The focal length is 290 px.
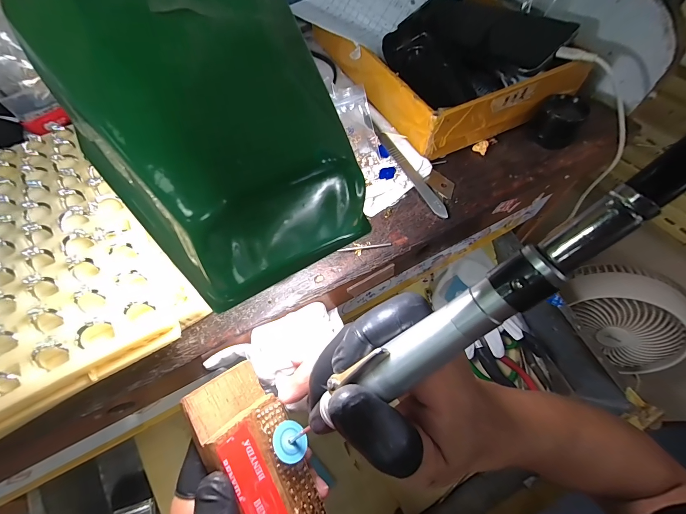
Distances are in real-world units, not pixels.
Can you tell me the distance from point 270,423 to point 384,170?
222 mm

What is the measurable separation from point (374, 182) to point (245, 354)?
0.585ft

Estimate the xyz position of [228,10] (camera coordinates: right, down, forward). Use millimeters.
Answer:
(-33, -72, 85)

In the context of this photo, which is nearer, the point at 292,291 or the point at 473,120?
the point at 292,291

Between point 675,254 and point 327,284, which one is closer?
point 327,284

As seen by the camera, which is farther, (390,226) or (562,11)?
(562,11)

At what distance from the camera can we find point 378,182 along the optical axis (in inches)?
10.54

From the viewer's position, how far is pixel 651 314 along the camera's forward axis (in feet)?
1.453

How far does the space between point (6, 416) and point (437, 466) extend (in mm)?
232

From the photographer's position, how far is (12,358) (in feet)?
0.561

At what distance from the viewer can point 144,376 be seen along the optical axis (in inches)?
7.94

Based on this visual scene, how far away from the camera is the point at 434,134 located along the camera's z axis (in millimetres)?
245

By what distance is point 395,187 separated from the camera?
26.3 centimetres

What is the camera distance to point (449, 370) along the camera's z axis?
0.134m

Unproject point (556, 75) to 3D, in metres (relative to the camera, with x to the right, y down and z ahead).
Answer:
(0.179, -0.153, 0.246)

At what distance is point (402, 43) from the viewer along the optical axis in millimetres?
281

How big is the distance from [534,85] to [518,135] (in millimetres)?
43

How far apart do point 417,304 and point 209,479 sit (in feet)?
0.466

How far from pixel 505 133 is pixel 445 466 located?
28.2cm

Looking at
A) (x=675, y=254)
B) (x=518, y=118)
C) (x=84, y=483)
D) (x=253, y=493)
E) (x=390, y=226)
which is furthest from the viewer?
(x=675, y=254)

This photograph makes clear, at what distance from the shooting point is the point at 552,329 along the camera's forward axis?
41.3 centimetres

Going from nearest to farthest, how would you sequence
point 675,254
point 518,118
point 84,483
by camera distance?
point 518,118, point 84,483, point 675,254

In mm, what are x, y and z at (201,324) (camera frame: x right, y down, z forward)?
(-105, 50, 217)
